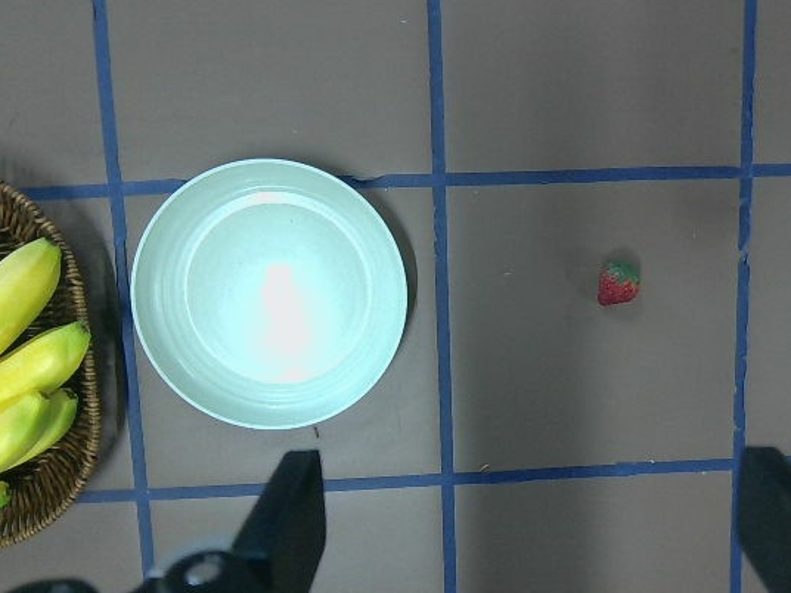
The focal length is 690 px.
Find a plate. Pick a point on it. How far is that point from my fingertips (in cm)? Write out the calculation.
Where the fingertips would meet: pixel (528, 463), depth ≈ 15.9 cm
Plate: pixel (269, 275), depth ≈ 51.4 cm
Forward = object depth - fingertip depth = 51.4 - 15.9 = 35.5 cm
Right of the fingertips ≈ -16.8 cm
Down from the fingertips ≈ -5.4 cm
Total distance = sqrt(forward^2 + right^2 + down^2) = sqrt(35.5^2 + (-16.8)^2 + (-5.4)^2) = 39.6 cm
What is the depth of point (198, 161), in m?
0.507
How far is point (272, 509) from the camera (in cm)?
11.8
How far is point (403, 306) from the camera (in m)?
0.509
